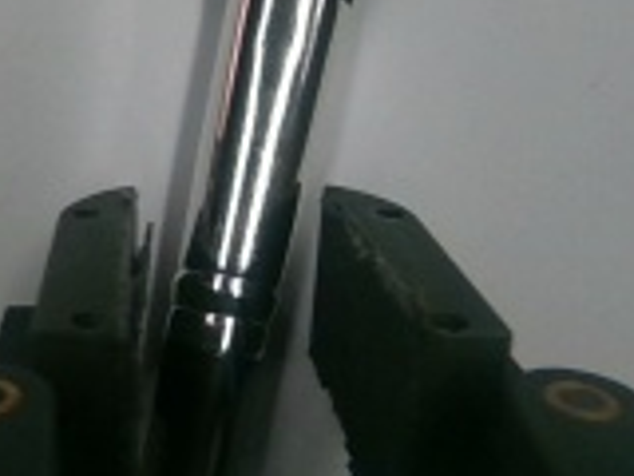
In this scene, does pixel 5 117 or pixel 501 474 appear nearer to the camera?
pixel 501 474

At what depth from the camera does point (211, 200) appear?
0.323 feet

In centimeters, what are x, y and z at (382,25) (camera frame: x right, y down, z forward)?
(0.8, -2.9, 12.1)

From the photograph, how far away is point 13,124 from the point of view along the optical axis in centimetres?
11.1

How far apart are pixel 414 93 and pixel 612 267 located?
35 millimetres

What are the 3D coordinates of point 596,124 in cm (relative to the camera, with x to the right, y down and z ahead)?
(3.7, -1.6, 12.5)

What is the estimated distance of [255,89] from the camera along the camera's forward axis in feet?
0.34

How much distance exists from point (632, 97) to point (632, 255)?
22 mm

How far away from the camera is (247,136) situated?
3.90 inches

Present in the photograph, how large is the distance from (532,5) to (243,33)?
4.3 centimetres

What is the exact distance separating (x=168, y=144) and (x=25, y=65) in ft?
0.07

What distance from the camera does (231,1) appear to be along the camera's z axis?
10.9 cm

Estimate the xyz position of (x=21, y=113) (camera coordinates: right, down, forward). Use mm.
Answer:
(-40, -17, 112)

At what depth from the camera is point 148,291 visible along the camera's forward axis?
99 millimetres

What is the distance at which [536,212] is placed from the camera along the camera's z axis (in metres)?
0.12

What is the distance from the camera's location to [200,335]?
98 millimetres

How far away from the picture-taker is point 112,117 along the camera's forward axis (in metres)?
0.11

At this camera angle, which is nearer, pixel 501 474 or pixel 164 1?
pixel 501 474

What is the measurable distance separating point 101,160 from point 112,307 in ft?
0.15
